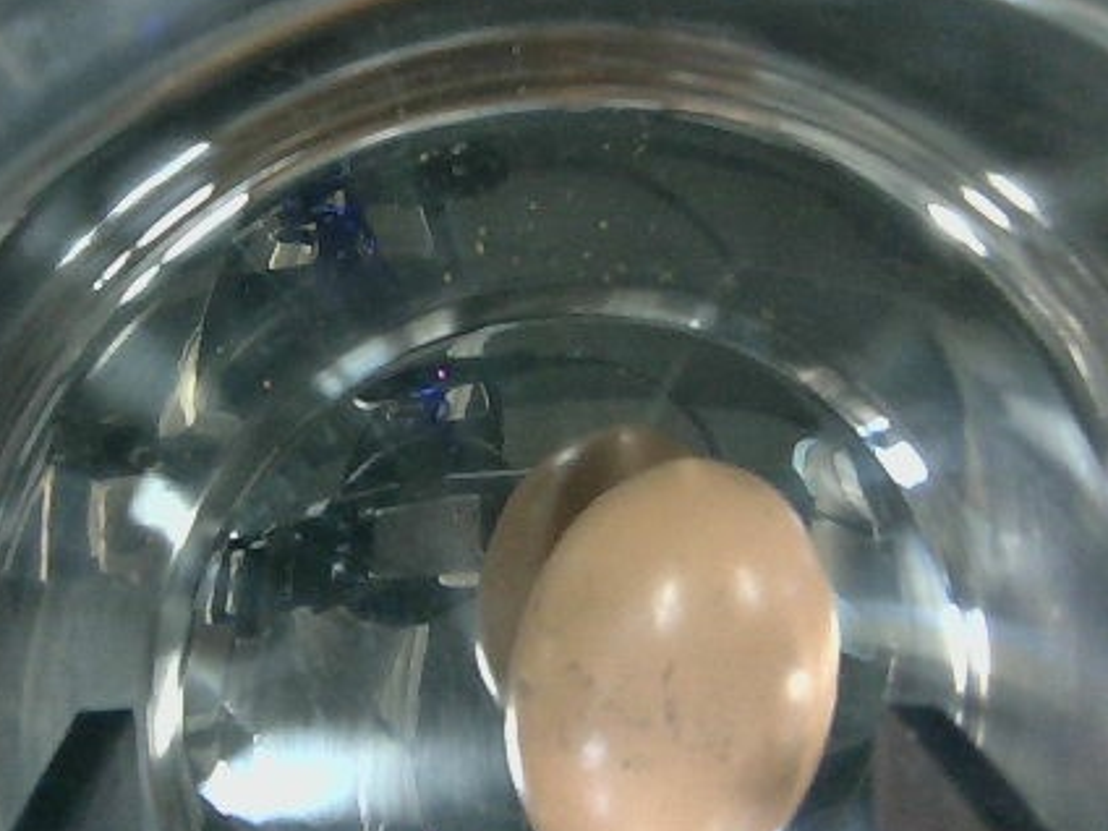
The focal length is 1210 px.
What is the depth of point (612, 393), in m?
0.193
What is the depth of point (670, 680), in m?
0.147
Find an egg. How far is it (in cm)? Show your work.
Location: (675, 662)
Edges: (516, 640), (829, 725)
Apparent size = sqrt((829 - 516)^2 + (725 - 640)^2) = 324 px
Physical size: about 4.0 cm
Depth = focal length * physical size / apparent size = 1210 * 4.0 / 324 = 14.9 cm
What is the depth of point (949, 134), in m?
0.155
